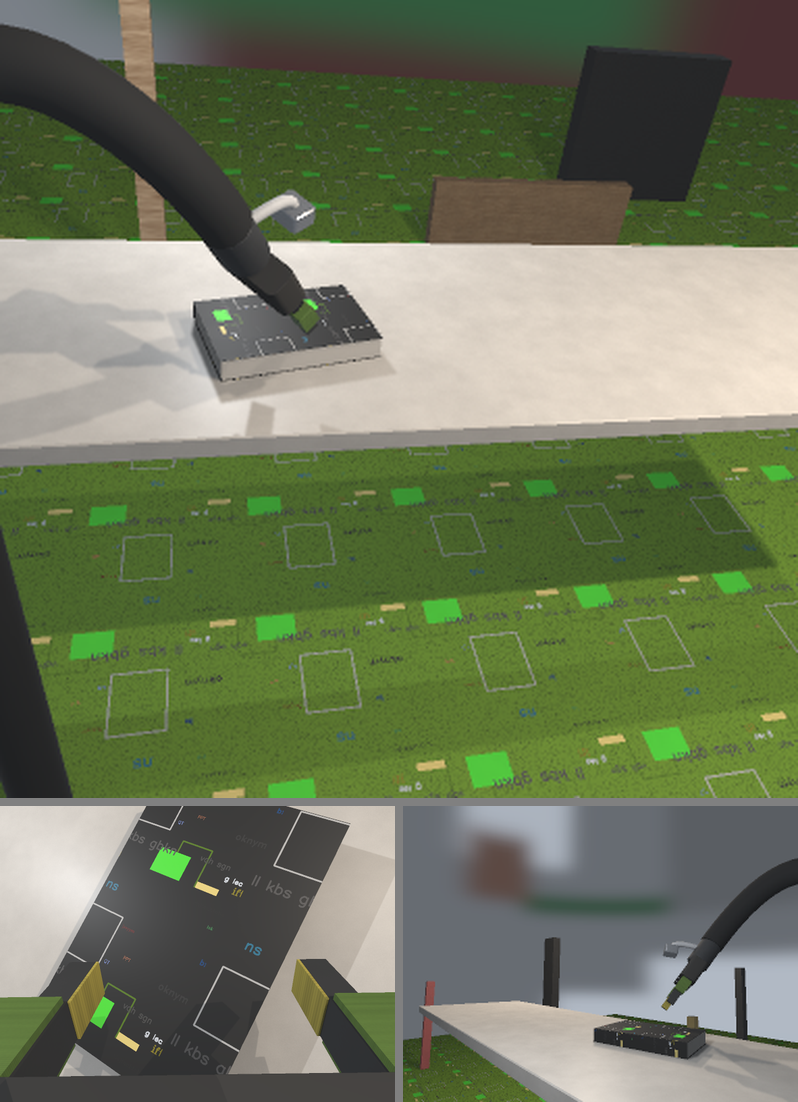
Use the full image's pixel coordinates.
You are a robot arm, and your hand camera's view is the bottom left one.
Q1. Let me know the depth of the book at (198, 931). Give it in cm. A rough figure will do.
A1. 19 centimeters

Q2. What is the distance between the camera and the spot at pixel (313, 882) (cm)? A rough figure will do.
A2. 18 centimeters

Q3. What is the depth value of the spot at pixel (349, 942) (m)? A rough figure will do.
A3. 0.20 meters

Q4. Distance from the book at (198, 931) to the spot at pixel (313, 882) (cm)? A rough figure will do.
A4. 8 centimeters

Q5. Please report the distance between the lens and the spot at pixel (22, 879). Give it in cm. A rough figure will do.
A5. 28 centimeters

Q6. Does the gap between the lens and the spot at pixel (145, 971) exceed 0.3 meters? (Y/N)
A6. N

